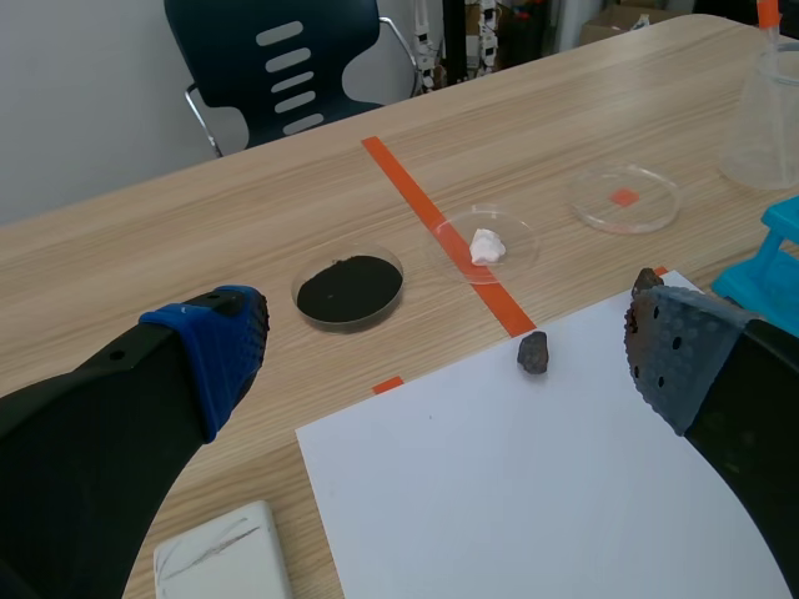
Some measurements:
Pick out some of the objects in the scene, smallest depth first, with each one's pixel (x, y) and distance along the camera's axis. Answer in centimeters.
white paper sheet: [477, 477], 27.6 cm
white chunk: [486, 247], 38.7 cm
black powder: [353, 288], 38.8 cm
petri dish: [353, 287], 38.9 cm
clear plastic beaker: [760, 150], 40.3 cm
petri dish: [447, 250], 41.0 cm
petri dish: [613, 197], 43.0 cm
dark blue chair: [281, 64], 108.0 cm

